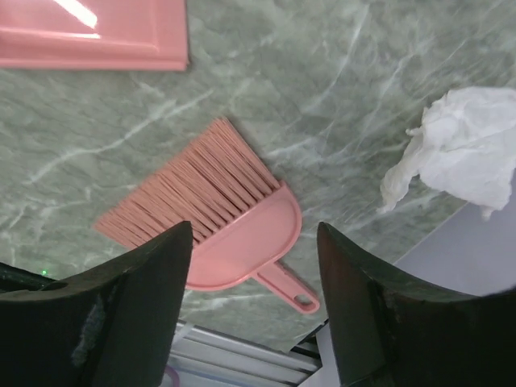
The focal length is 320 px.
If this picture were rotated 90 degrees clockwise, which of the handle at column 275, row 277 or the pink dustpan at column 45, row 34 would be further left? Answer: the handle
To approach the handle from the side away from the pink dustpan, do I come in from the right or left, in the camera view? Answer: right
In a NumPy image array indexed as img[row, col] with row 0 at the top, is the row index of the pink dustpan smaller than that of the handle? Answer: yes
Suppose a caption reads 'the pink dustpan appears on the right side of the handle'. Is the caption in error? Answer: yes
